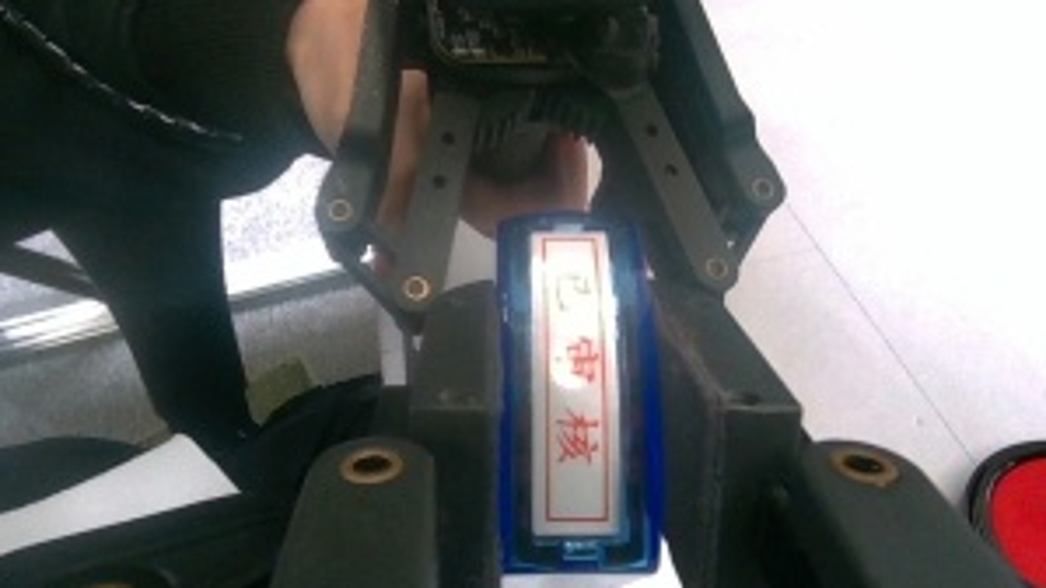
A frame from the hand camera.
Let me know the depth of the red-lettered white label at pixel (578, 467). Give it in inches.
3.2in
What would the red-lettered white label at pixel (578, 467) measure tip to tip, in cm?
3.5cm
